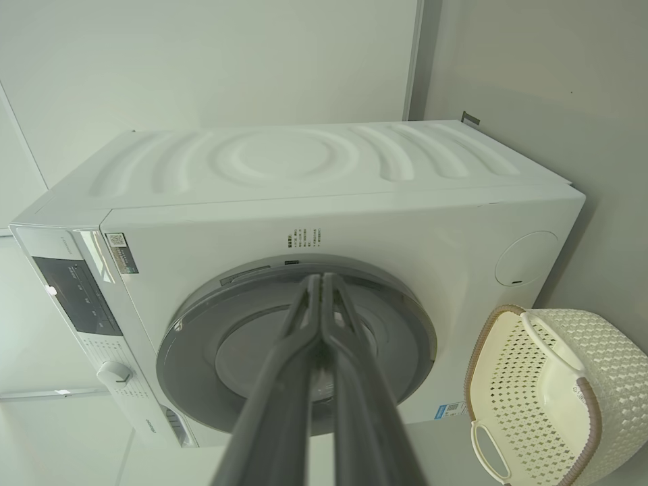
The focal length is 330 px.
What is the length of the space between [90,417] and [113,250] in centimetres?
123.8

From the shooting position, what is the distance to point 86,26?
2.267ft

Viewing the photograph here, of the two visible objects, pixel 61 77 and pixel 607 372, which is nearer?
pixel 607 372

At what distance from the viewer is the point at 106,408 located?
1.246m

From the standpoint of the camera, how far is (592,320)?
42.0 centimetres

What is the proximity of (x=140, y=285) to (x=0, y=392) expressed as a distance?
1.364 meters

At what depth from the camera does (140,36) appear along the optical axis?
28.21 inches

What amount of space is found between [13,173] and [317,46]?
0.793 m

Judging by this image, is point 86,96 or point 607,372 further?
point 86,96

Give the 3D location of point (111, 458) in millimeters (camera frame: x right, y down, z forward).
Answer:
(-729, 739, 1132)

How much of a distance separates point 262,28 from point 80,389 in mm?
1396

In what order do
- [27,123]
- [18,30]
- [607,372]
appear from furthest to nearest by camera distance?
[27,123]
[18,30]
[607,372]

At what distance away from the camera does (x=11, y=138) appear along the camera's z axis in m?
0.762

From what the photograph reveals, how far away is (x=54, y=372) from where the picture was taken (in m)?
1.186

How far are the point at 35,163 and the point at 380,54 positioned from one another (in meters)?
0.880

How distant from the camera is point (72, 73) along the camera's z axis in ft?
2.402

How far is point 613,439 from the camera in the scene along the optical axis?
1.193ft

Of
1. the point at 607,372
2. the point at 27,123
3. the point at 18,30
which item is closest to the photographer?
the point at 607,372

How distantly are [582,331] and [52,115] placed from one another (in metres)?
1.096

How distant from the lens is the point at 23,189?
32.08 inches

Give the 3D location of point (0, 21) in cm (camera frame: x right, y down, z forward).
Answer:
(-67.3, -46.1, 65.9)

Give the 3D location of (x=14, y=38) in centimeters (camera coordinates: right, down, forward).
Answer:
(-65.3, -43.3, 67.6)
